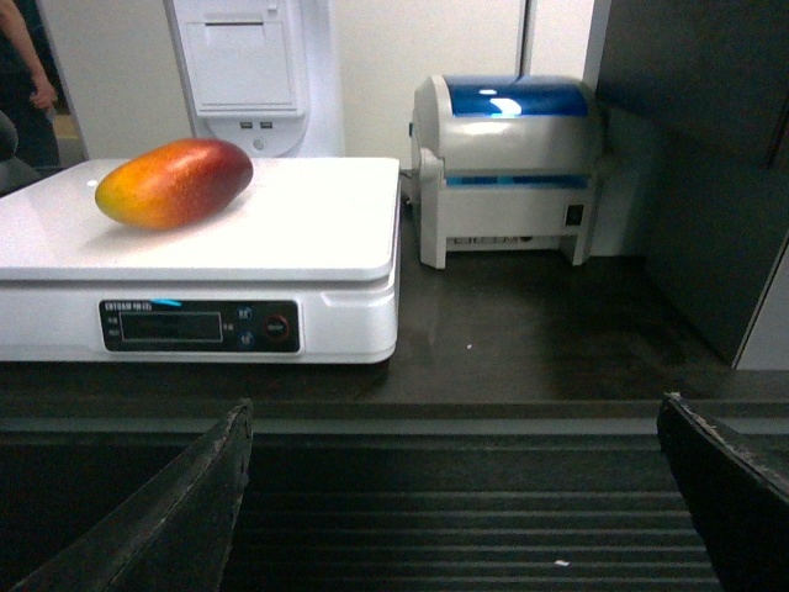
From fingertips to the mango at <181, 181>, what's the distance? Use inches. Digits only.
12.4

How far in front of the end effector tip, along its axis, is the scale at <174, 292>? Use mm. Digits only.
205

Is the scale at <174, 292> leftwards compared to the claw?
Yes.

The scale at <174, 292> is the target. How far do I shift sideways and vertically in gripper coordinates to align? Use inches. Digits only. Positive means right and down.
[-6.3, 3.3]

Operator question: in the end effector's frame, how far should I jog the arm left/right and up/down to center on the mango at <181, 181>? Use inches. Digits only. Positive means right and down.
[-6.6, 1.1]

